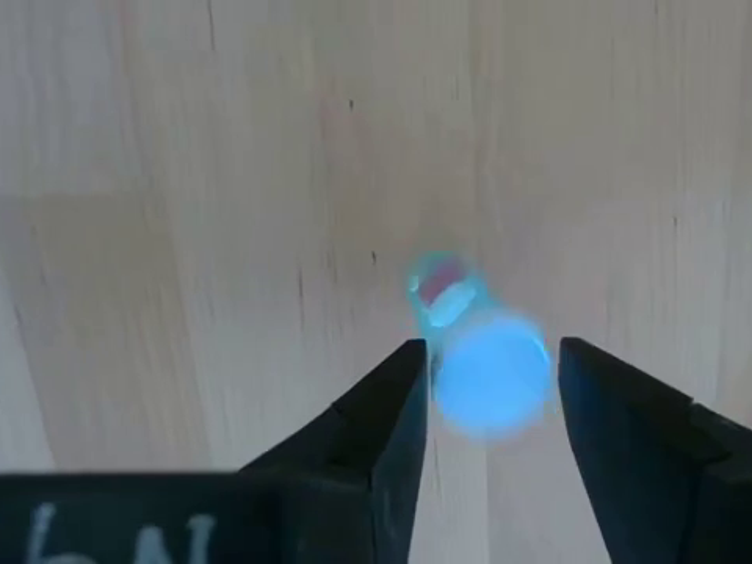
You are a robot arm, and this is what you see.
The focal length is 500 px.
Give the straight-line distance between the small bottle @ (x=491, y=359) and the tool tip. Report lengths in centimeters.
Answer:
~0.3 cm
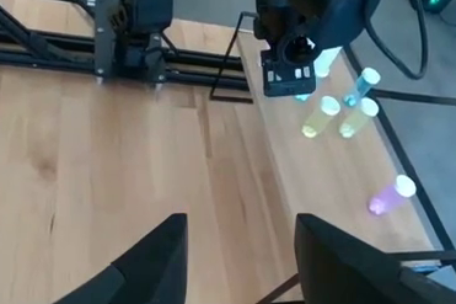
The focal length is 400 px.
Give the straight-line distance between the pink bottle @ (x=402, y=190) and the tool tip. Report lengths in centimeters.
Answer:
~43.1 cm
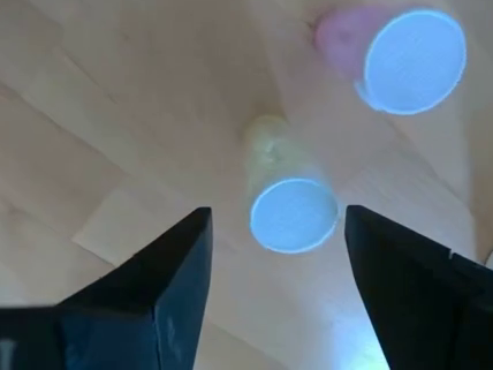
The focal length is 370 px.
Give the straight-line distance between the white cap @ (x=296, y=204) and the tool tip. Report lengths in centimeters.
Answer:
~0.9 cm
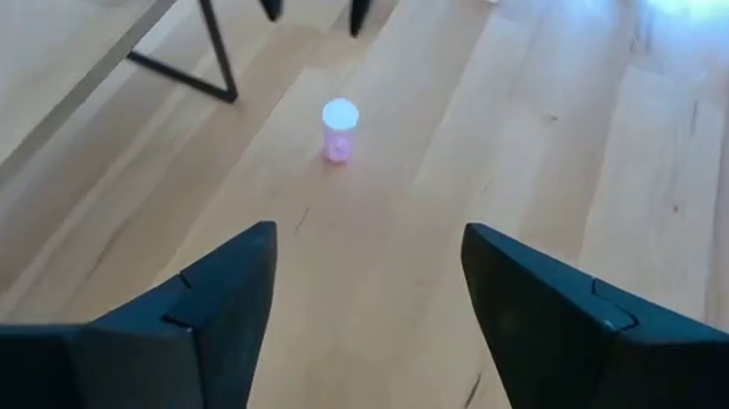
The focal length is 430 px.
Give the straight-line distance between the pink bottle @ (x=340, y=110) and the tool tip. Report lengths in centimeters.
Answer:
~22.7 cm
